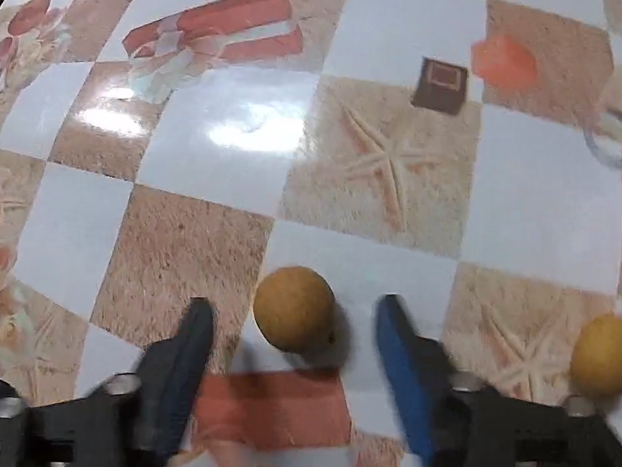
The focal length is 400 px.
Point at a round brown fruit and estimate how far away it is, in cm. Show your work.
Pixel: (293, 308)
Endpoints: (285, 353), (311, 270)
Size in pixels = √((311 − 285)² + (353 − 270)²) = 87 px
Actual size ≈ 2.6 cm
Distance from the camera = focal length × actual size / size in pixels = 400 × 2.6 / 87 = 12.0 cm
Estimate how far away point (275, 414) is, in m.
0.122
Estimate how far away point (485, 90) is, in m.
0.139
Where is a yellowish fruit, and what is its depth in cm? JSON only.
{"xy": [606, 355], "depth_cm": 8.5}
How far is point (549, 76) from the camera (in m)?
0.135
